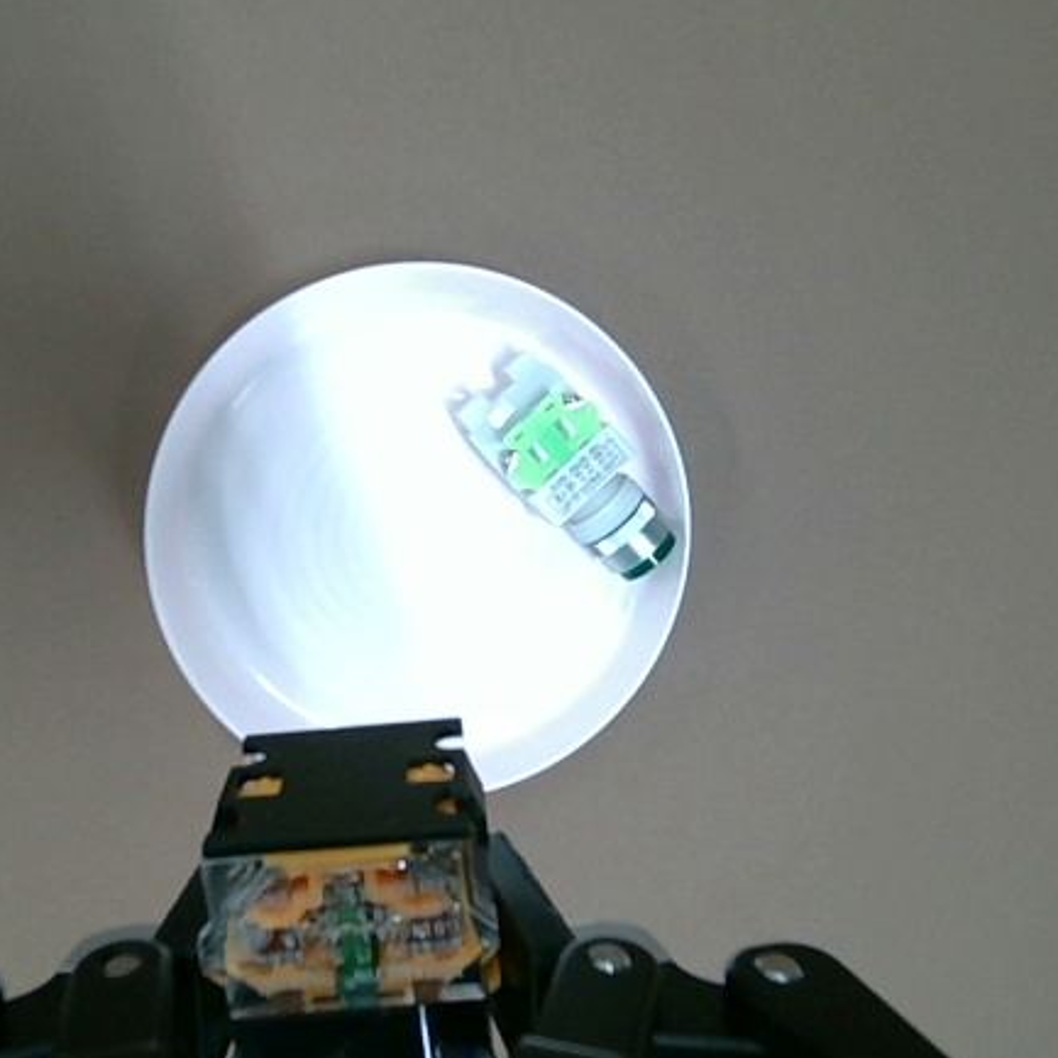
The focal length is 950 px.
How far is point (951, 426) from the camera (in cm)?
34.4
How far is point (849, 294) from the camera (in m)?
0.333
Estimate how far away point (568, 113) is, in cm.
31.5
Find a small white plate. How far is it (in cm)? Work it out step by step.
Position in the image: (350, 575)
Endpoints: (154, 462), (684, 567)
Span in the image = √((684 - 154)² + (567 - 462)²) = 540 px
Real span ≈ 18.2 cm
Depth = focal length × real span / span in the image = 950 × 18.2 / 540 = 32.0 cm
